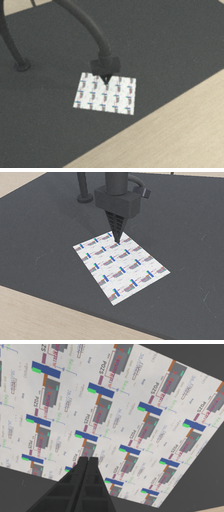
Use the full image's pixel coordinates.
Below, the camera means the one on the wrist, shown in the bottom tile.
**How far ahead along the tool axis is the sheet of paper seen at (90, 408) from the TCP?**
0.071 meters.

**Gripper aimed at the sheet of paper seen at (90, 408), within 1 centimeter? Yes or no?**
No.

